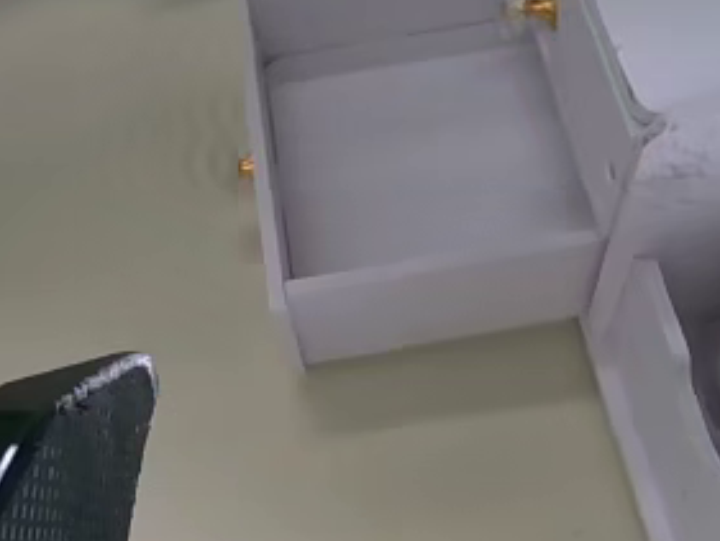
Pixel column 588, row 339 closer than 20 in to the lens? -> Yes
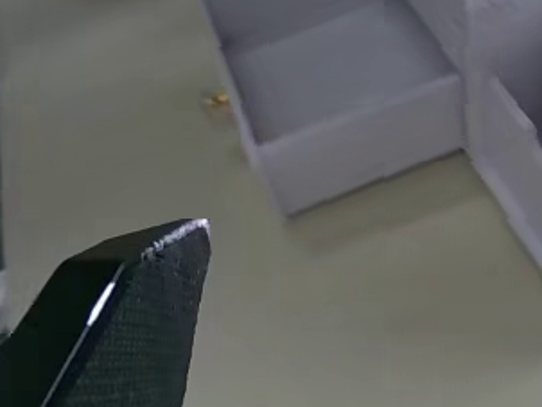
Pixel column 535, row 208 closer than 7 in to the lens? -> No
